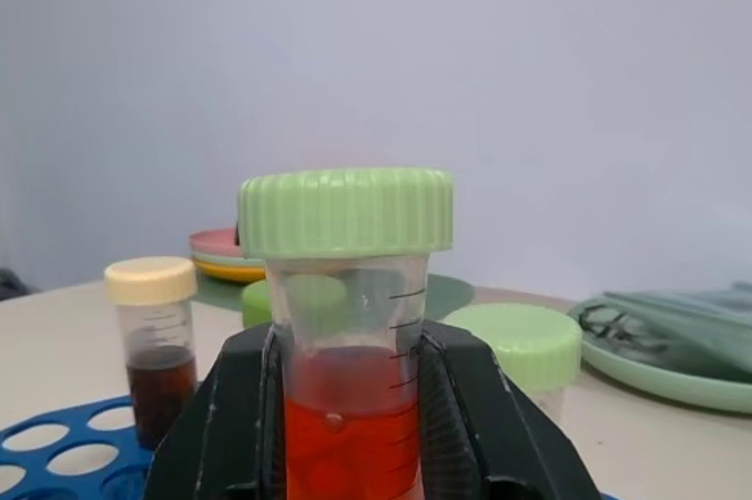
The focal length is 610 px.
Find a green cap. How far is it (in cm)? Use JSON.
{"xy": [372, 212], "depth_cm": 7.9}
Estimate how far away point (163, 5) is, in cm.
79.5
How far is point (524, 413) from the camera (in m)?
0.073
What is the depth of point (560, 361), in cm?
12.6
